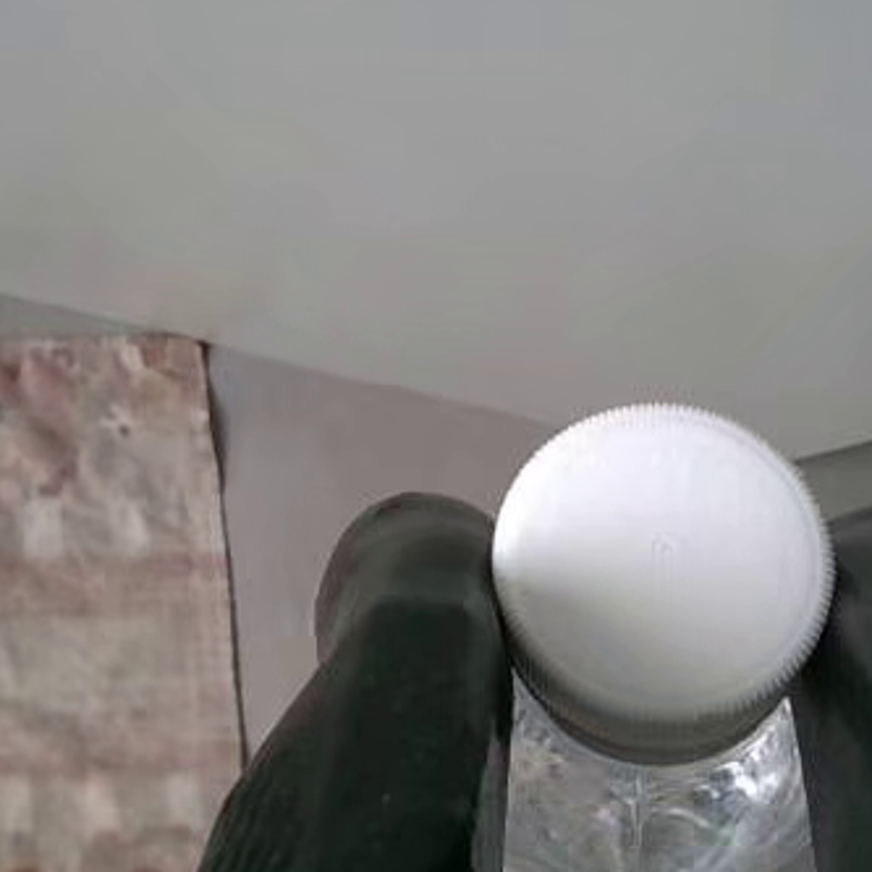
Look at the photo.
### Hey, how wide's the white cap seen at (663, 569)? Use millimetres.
29 mm.

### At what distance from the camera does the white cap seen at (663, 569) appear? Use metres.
0.081 m.

